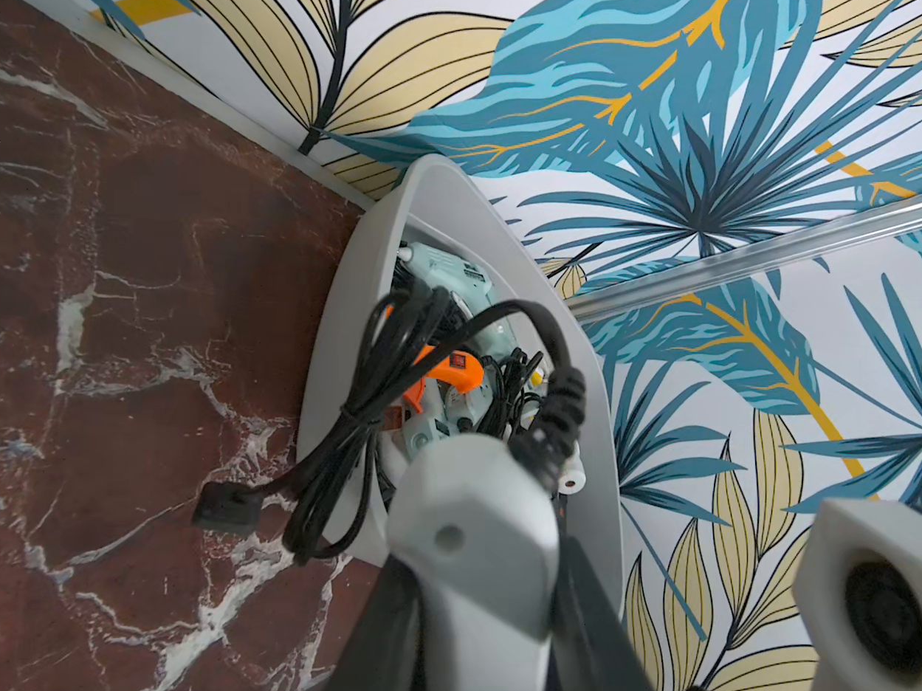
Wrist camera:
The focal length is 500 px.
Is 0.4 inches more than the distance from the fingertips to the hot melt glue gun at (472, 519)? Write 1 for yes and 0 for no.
0
